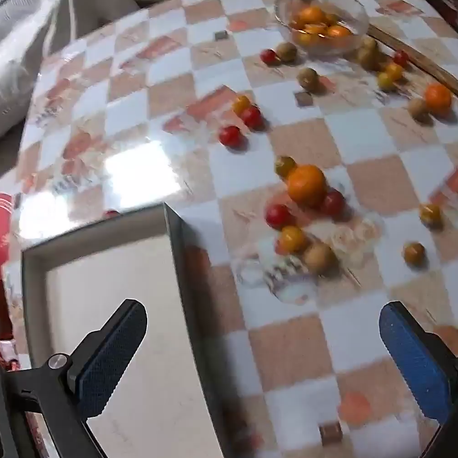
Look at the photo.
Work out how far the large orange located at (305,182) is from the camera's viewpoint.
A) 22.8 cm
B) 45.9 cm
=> A) 22.8 cm
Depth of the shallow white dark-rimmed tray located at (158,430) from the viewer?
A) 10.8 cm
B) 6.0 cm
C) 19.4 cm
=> C) 19.4 cm
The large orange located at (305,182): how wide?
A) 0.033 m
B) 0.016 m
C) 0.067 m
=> A) 0.033 m
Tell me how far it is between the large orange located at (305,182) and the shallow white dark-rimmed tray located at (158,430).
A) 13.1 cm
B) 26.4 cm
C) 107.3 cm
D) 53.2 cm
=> B) 26.4 cm
